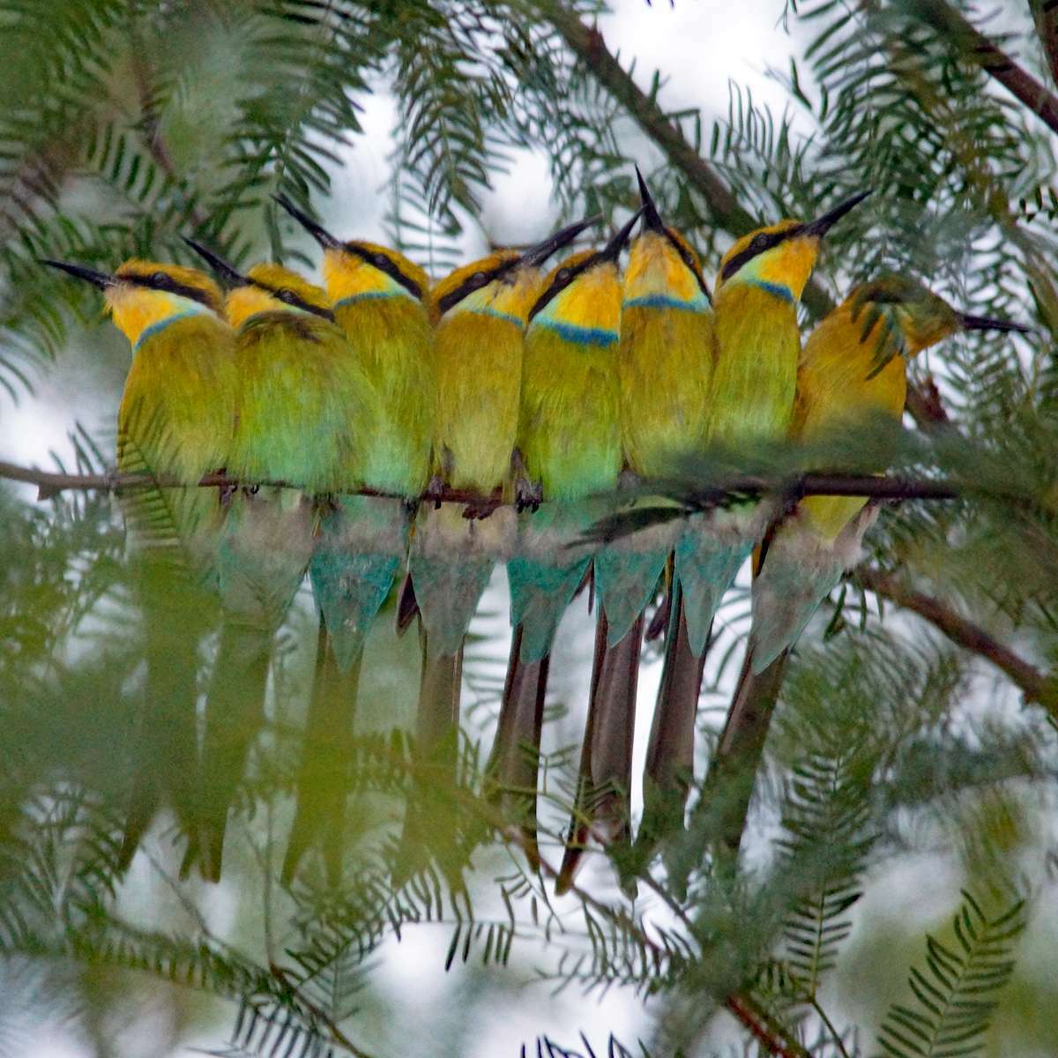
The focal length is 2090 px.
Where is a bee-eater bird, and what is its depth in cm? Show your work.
Location: (651, 450)
Edge pixels: (571, 868), (640, 175)
Size in pixels = sqrt((640 - 571)**2 + (868 - 175)**2) = 696 px
Real size ~ 21.0 cm
Distance from the camera = focal length * real size / size in pixels = 2090 * 21.0 / 696 = 63.1 cm
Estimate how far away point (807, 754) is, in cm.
41.8
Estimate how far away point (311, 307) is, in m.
0.65
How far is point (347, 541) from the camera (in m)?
0.62
